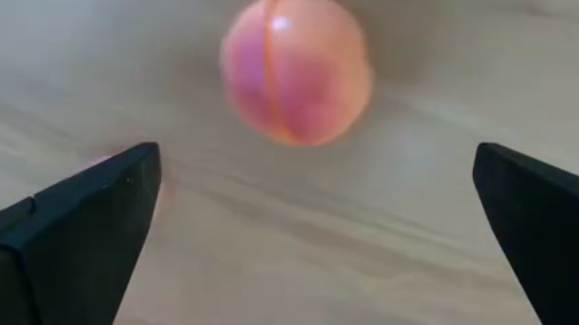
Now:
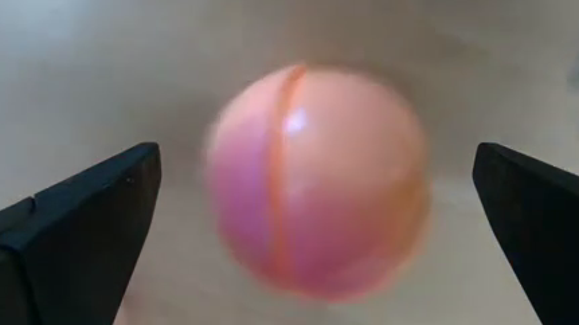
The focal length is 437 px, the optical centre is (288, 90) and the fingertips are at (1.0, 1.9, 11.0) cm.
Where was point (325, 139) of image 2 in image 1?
[299, 32]
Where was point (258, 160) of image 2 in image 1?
[257, 46]
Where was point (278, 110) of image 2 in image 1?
[267, 15]
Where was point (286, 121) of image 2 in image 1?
[273, 21]
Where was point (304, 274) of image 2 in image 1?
[288, 114]
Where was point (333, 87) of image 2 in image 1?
[304, 3]
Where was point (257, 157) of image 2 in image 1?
[256, 45]
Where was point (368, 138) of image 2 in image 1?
[329, 30]
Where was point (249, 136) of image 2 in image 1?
[250, 32]
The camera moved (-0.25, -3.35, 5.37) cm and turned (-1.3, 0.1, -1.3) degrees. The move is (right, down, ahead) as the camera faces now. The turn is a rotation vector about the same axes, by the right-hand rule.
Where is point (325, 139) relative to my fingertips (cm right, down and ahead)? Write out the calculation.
Same point in image 1: (299, 32)
Lens distortion: small
With the camera's turn undone = (299, 32) rotated by (1.3, -0.1, 1.3) degrees = (300, 22)
Shift in y = 22 − 139 = -117 px
Pixels from centre = 22 − 90 = -68 px
Depth = (focal length × move down − pixels from centre × move ahead) / shift = (437 × (-3.35) − (-68) × 5.37) / (-117) = (-1463.95 − (-365.16)) / (-117) = -1098.79 / (-117) = 9.4 cm
Right of the camera = (x − centre x) × depth / focal length = (325 − 288) × 9.4 / 437 = 0.8 cm
Down from the camera = (y − centre y) × depth / focal length = (139 − 90) × 9.4 / 437 = 1.1 cm
Offset = (right, down, depth) − fingertips = (0.8, 1.1, 9.4) − (1.0, 1.9, 11.0) = (-0.2, -0.8, -1.6) cm
If I closed now, would that point be between the fingertips? maybe
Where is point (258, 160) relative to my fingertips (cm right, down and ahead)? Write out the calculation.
Same point in image 1: (257, 46)
Lens distortion: small
With the camera's turn undone = (257, 46) rotated by (1.3, -0.1, 1.3) degrees = (257, 35)
Shift in y = 35 − 160 = -125 px
Pixels from centre = 35 − 90 = -55 px
Depth = (focal length × move down − pixels from centre × move ahead) / shift = (437 × (-3.35) − (-55) × 5.37) / (-125) = (-1463.95 − (-295.35)) / (-125) = -1168.6 / (-125) = 9.3 cm
Right of the camera = (x − centre x) × depth / focal length = (258 − 288) × 9.3 / 437 = -0.6 cm
Down from the camera = (y − centre y) × depth / focal length = (160 − 90) × 9.3 / 437 = 1.5 cm
Offset = (right, down, depth) − fingertips = (-0.6, 1.5, 9.3) − (1.0, 1.9, 11.0) = (-1.6, -0.4, -1.7) cm
If I closed now, would that point be between the fingertips? yes
